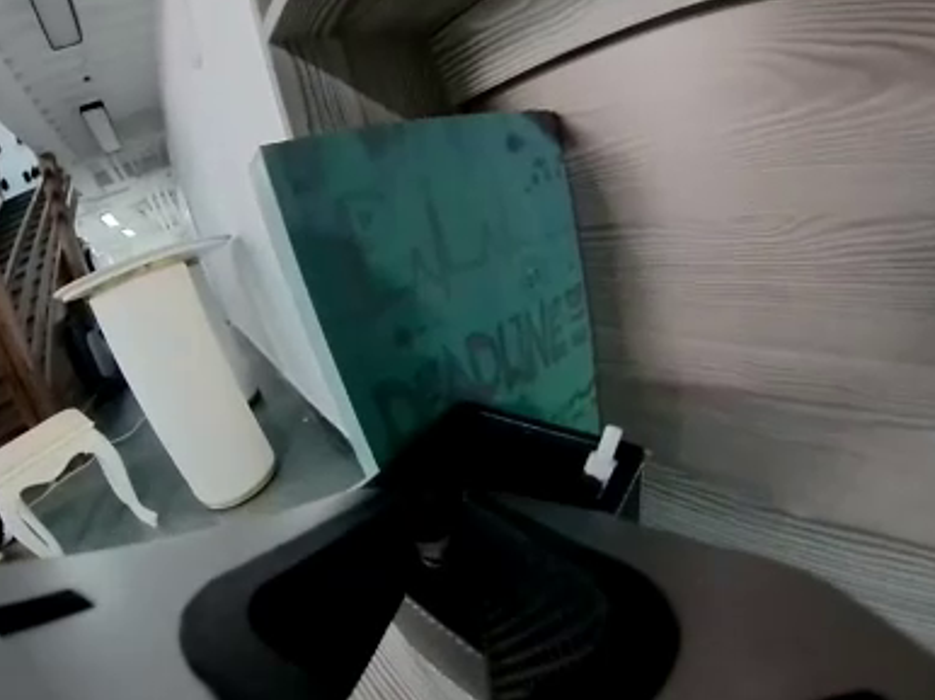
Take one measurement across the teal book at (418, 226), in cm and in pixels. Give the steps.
Actual span: about 13.0 cm
Edge pixels: (399, 121), (451, 405)
Apparent span = sqrt((451 - 399)^2 + (405 - 121)^2) = 289 px
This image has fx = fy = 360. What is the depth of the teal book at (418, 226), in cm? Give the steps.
Depth = focal length * actual span / apparent span = 360 * 13.0 / 289 = 16.2 cm
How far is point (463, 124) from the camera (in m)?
0.162
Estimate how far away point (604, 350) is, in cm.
23.5
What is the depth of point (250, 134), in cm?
71.4
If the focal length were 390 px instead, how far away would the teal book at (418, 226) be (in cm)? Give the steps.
Depth = focal length * actual span / apparent span = 390 * 13.0 / 289 = 17.5 cm
